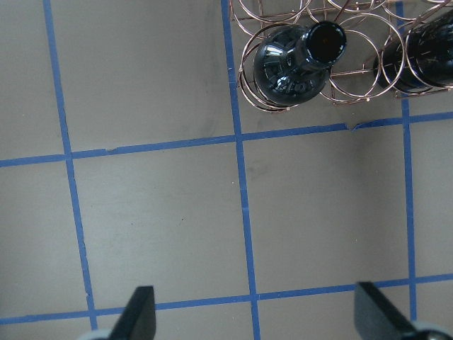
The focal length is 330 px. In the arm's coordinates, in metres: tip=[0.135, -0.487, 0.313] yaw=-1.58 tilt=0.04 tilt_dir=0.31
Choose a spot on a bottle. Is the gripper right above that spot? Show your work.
Bottle: at (429, 42)
Where the gripper would land: (240, 198)
Error right in the picture: about 0.183 m
Error up in the picture: about 0.172 m
Picture right, in the arm's axes = (cos(yaw), sin(yaw)) = (cos(-1.58), sin(-1.58)) = (-0.009, -1.000)
Picture up, in the arm's axes = (-sin(yaw), cos(yaw)) = (1.000, -0.009)
Move = error right * picture right + error up * picture up = 0.183 * (-0.009, -1.000) + 0.172 * (1.000, -0.009) = (0.170, -0.185) m
New position = tip + move = (0.135, -0.487) + (0.170, -0.185) = (0.305, -0.672) m
Length of the move = sqrt(0.170^2 + (-0.185)^2) = 0.251 m
Lined up (within 0.02 m)? 0.251 >= 0.02, so no
